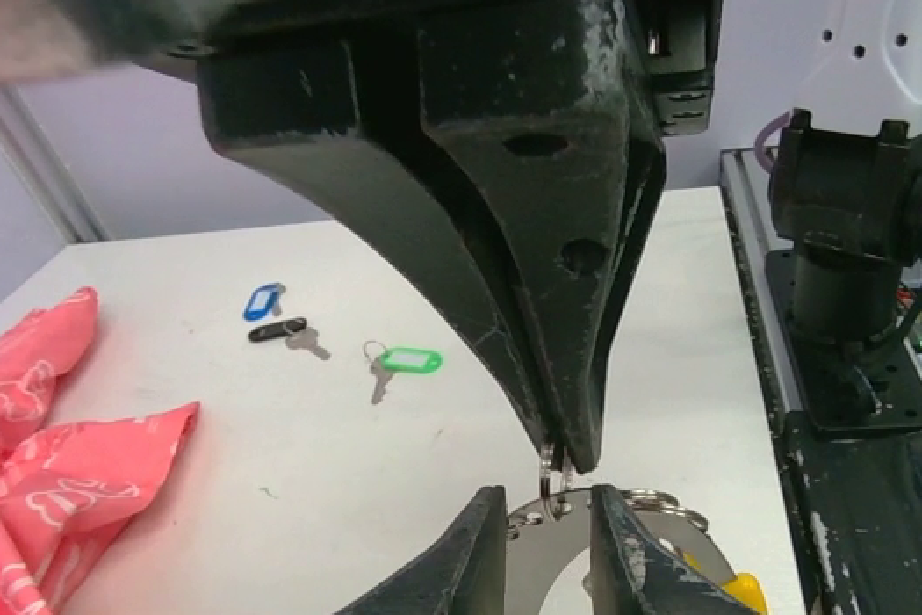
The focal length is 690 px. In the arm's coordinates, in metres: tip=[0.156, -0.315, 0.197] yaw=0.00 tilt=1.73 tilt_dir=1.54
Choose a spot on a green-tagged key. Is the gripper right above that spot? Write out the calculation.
Green-tagged key: pixel (399, 359)
Where the gripper would land: (546, 498)
Gap right in the picture ≈ -0.143 m
Gap up in the picture ≈ 0.308 m
Picture right, in the arm's axes = (cos(yaw), sin(yaw)) = (cos(0.00), sin(0.00)) = (1.000, 0.000)
Picture up, in the arm's axes = (-sin(yaw), cos(yaw)) = (0.000, 1.000)
Move = gap right · picture right + gap up · picture up = -0.143 · (1.000, 0.000) + 0.308 · (0.000, 1.000) = (-0.143, 0.308) m
New position = tip + move = (0.156, -0.315) + (-0.143, 0.308) = (0.013, -0.007) m
Distance to move = √((-0.143)² + 0.308²) = 0.340 m
Lined up (within 0.02 m)? 0.340 ≥ 0.02, so no
